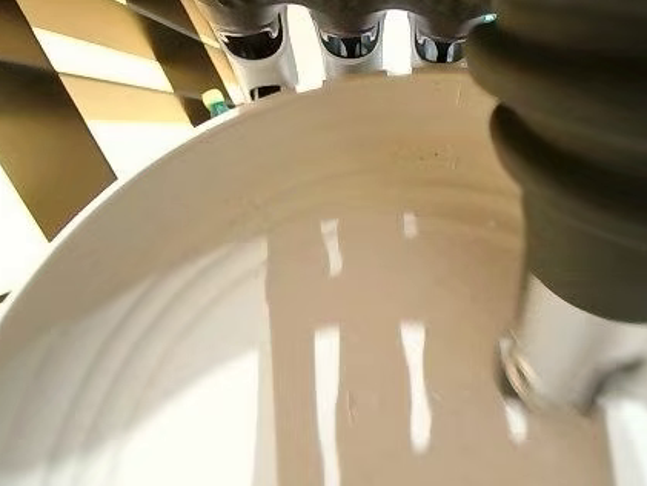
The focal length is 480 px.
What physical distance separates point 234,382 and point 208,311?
0.064ft

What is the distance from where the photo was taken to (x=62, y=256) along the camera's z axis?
0.369ft

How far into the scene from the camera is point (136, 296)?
122 millimetres

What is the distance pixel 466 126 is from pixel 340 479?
0.292ft

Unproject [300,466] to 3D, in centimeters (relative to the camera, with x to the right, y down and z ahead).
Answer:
(-0.5, 5.1, 11.2)

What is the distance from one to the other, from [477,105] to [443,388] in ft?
0.23

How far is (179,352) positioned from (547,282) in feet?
0.29

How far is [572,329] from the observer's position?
0.08m

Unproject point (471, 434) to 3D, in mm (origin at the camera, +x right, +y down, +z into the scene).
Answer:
(35, 45, 111)

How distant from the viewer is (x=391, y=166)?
0.13 m

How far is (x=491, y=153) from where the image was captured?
0.12 m

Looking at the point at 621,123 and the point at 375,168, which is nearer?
the point at 621,123

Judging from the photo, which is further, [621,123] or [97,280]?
[97,280]

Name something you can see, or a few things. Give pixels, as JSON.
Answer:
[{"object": "plate", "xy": [263, 402]}]

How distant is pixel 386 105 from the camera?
0.12 metres

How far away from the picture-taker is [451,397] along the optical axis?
0.12 m

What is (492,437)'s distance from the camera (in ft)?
0.36
